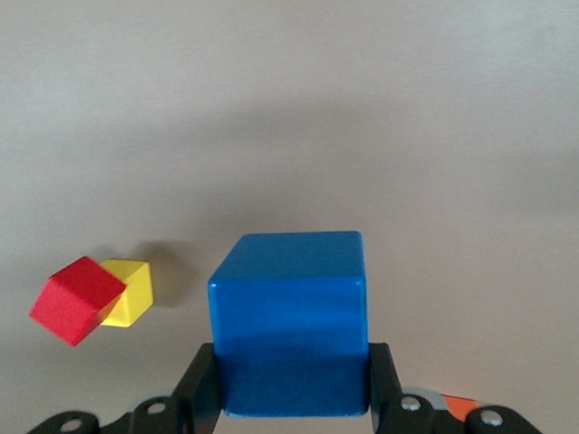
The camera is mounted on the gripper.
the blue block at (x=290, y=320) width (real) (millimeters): 52
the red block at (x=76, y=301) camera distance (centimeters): 37
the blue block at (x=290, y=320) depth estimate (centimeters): 15
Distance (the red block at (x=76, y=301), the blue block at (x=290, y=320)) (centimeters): 31
